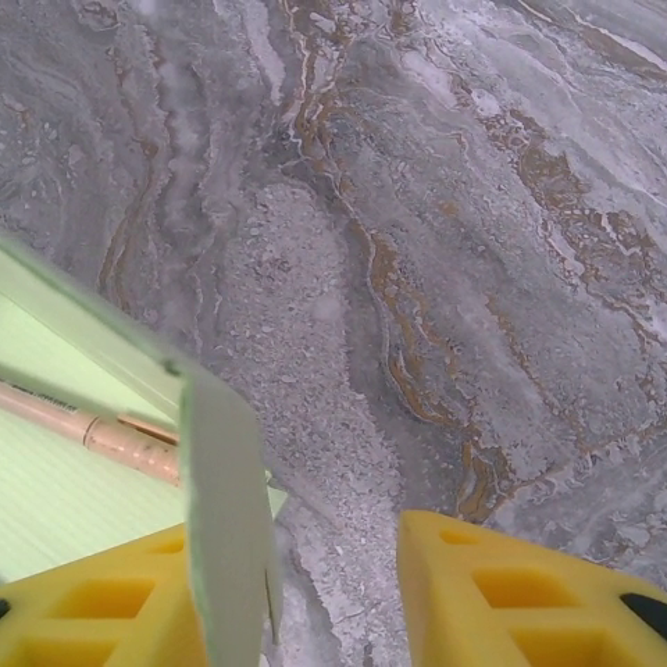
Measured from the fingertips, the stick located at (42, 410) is fifteen centimetres away.
